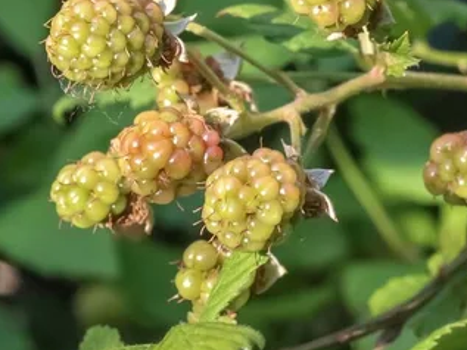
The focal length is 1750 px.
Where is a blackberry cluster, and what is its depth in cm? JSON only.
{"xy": [167, 153], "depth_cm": 21.0}
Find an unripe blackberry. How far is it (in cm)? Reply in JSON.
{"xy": [105, 36], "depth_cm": 21.2}
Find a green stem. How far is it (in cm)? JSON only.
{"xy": [369, 87], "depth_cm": 23.6}
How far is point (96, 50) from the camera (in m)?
0.212
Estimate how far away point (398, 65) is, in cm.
22.8
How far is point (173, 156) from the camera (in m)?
0.211
